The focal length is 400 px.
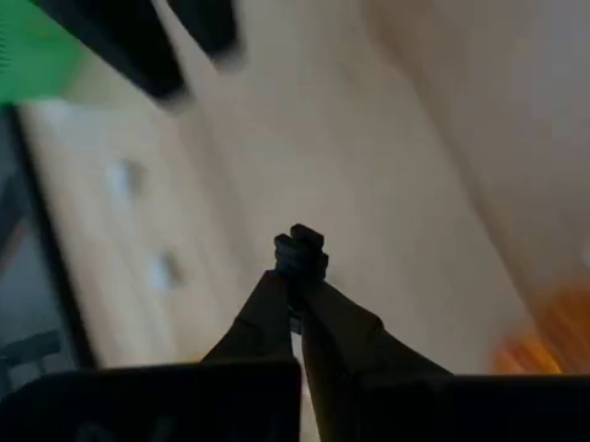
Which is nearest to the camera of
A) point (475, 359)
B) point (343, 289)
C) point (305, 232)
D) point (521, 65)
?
point (305, 232)

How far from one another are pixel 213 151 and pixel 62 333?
0.933ft

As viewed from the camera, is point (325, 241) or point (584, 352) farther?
point (325, 241)

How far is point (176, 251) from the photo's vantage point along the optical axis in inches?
10.88

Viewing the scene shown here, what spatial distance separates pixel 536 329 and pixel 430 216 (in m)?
0.054

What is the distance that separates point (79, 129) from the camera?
13.88 inches

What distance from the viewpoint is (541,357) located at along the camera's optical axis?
136 millimetres

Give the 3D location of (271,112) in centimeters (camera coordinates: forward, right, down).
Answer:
(20.7, -1.3, -5.6)

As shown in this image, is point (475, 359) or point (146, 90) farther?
point (475, 359)

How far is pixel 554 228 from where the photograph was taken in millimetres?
135

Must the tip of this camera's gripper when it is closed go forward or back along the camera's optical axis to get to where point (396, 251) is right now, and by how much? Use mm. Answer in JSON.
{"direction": "forward", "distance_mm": 62}

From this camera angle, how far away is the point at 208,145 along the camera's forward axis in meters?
0.242

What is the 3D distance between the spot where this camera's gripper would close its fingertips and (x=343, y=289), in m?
0.084

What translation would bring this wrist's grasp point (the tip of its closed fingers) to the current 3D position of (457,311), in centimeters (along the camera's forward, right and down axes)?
(4.9, 5.8, 1.5)

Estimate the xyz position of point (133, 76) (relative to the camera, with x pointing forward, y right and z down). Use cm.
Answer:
(11.1, -4.6, -4.1)

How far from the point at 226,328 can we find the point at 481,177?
0.174 m

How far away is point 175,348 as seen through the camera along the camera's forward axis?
292mm

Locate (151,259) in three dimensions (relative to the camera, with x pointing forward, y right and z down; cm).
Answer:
(29.9, -11.0, 3.0)

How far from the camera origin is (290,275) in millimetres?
103

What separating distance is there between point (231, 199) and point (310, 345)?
157 mm

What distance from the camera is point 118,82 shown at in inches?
11.81

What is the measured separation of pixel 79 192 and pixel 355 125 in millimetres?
301

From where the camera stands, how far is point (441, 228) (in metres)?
0.159

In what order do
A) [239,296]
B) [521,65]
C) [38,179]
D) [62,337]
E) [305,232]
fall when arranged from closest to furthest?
[305,232] < [521,65] < [239,296] < [62,337] < [38,179]

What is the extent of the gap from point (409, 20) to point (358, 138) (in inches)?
1.95

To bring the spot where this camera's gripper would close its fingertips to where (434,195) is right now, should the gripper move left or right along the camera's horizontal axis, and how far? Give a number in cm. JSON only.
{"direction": "right", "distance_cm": 4.9}

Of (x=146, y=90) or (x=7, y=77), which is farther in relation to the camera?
(x=7, y=77)
